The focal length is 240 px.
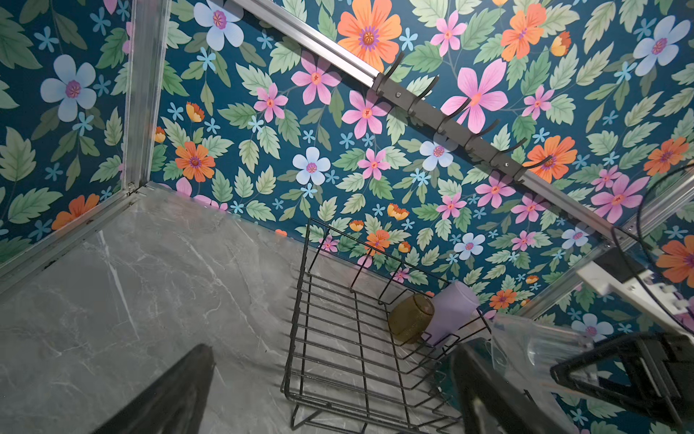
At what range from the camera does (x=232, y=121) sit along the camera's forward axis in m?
0.52

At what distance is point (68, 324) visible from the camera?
296 millimetres

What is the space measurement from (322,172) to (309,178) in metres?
0.03

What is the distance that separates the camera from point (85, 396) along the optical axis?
0.26 metres

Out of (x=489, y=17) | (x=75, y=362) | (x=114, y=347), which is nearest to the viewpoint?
(x=75, y=362)

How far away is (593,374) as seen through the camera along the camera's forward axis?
256mm

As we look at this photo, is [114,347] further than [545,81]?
No

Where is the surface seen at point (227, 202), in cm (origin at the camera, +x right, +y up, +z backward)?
(-26.6, 4.1, -61.1)

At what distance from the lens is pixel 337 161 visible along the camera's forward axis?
57.5 centimetres

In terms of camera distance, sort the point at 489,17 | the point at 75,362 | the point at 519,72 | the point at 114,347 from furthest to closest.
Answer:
the point at 519,72
the point at 489,17
the point at 114,347
the point at 75,362

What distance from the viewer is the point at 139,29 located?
1.378 ft

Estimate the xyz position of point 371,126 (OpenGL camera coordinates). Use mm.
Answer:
(84, 193, -539)

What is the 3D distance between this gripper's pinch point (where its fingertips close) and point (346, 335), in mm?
420

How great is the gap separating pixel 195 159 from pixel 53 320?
362 millimetres

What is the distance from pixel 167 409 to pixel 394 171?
583 mm

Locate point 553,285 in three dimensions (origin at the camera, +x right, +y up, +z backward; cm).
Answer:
(70.7, -19.8, -77.3)

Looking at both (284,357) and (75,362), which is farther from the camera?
(284,357)

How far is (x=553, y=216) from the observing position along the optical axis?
65.7cm

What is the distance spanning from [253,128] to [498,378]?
56.1cm

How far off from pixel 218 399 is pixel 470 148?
1.990 ft

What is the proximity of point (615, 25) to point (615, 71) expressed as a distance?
8.2cm

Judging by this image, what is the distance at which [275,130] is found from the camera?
1.758 ft

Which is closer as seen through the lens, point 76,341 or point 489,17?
point 76,341

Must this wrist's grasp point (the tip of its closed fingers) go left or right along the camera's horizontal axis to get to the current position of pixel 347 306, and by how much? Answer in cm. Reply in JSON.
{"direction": "right", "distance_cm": 3.3}

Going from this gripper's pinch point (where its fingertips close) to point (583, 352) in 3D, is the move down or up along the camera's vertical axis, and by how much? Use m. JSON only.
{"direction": "down", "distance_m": 0.085}

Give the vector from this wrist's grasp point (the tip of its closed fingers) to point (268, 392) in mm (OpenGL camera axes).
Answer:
(-91, -177, -247)

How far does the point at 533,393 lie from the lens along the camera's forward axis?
631mm
